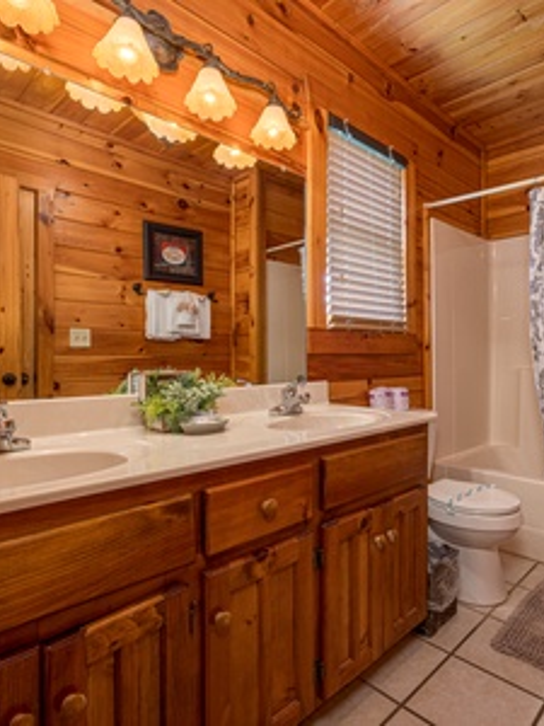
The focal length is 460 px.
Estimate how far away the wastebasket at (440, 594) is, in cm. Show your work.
Edges: (441, 543), (432, 635)
Physical span: about 35.9 cm
Span in the image = sqrt((441 - 432)^2 + (635 - 543)^2) = 92 px
Depth = focal length * physical span / span in the image = 460 * 35.9 / 92 = 179.5 cm
